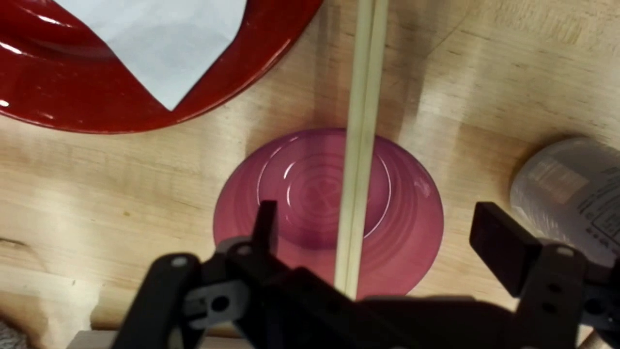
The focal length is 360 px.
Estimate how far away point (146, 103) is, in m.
0.18
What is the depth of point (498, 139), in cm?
21.1
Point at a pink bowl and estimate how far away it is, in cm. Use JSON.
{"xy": [407, 242], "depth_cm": 20.9}
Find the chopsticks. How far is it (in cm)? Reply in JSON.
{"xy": [362, 130], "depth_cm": 15.3}
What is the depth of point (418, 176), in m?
0.19
